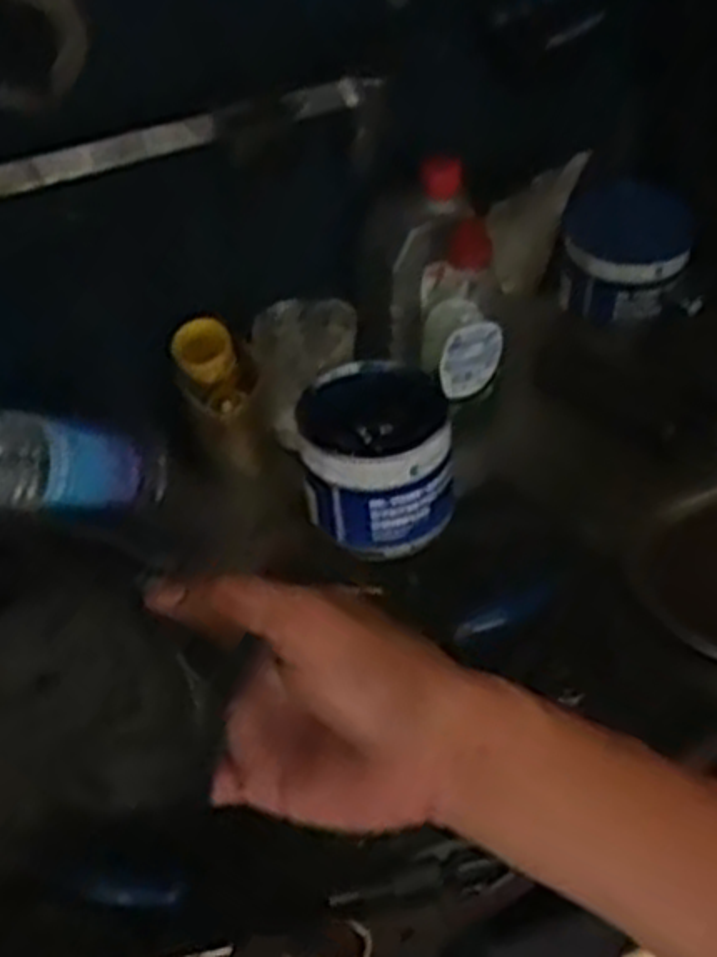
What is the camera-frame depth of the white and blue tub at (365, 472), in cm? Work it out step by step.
Edges: (374, 360), (374, 559)
Real size across the line of sight ≈ 13.6 cm
Apparent size = 559 − 360 = 199 px
Focal length ≈ 1250 px
Distance from the camera = focal length × real size / apparent size = 1250 × 13.6 / 199 = 85.4 cm
